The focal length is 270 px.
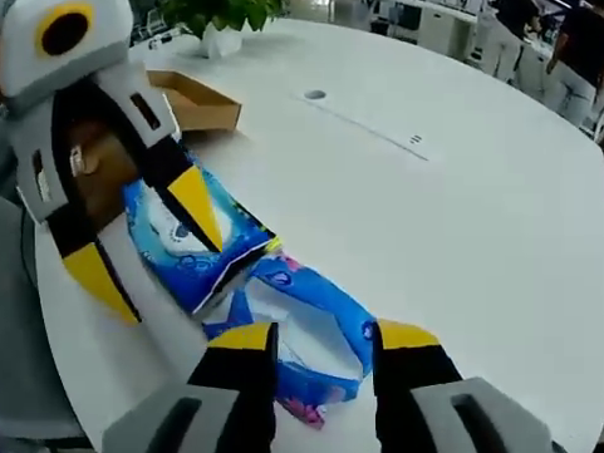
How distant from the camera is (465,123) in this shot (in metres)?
0.40

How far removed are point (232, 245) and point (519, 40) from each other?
8.749 feet

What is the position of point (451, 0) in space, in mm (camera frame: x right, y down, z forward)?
(2644, -4107, 2889)

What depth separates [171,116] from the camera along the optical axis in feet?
0.41

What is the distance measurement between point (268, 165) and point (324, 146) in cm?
8.6

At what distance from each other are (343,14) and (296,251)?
17.540 ft

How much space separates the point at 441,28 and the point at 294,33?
90.98 inches

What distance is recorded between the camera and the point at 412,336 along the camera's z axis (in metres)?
0.09

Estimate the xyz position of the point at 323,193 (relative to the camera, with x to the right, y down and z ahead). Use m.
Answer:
(0.025, -0.039, 0.312)

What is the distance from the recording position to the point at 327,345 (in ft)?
0.52

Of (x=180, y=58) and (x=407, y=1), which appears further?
(x=407, y=1)

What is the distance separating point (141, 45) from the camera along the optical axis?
109.0 centimetres

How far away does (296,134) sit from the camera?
1.261 ft

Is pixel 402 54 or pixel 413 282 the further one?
pixel 402 54

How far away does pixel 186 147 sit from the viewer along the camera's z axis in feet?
1.26

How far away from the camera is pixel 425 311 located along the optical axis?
0.22 m

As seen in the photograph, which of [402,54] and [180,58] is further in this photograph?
[180,58]
